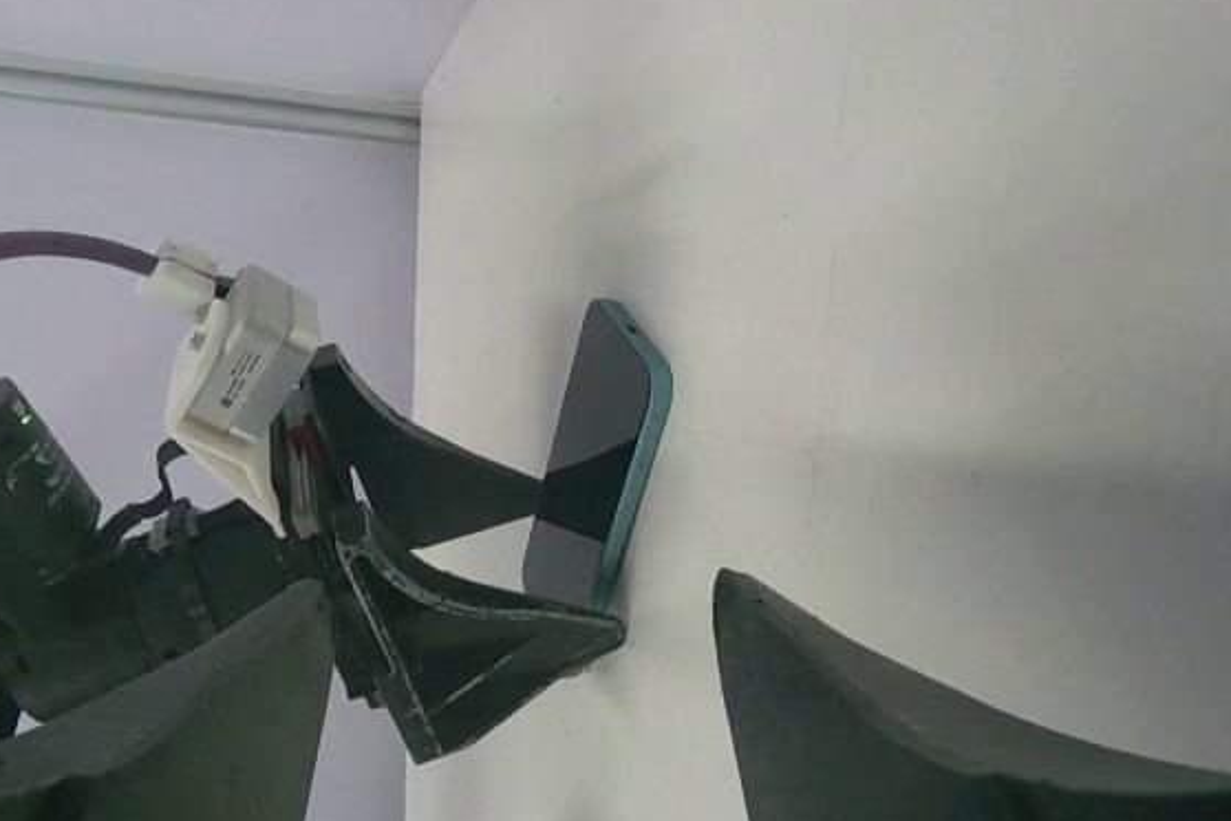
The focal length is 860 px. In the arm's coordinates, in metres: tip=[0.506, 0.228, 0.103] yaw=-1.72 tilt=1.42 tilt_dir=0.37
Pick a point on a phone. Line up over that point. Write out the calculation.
Phone: at (614, 407)
Spot straight below the gripper: (933, 594)
Gap right in the picture ≈ -0.139 m
Gap up in the picture ≈ 0.071 m
Picture right, in the arm's axes = (cos(yaw), sin(yaw)) = (cos(-1.72), sin(-1.72)) = (-0.149, -0.989)
Picture up, in the arm's axes = (-sin(yaw), cos(yaw)) = (0.989, -0.149)
Move = gap right × picture right + gap up × picture up = -0.139 × (-0.149, -0.989) + 0.071 × (0.989, -0.149) = (0.091, 0.127) m
Target = tip + move = (0.506, 0.228) + (0.091, 0.127) = (0.597, 0.355) m
Length of the move = √(0.091² + 0.127²) = 0.156 m
Lined up already (within 0.02 m)? 0.156 ≥ 0.02, so no
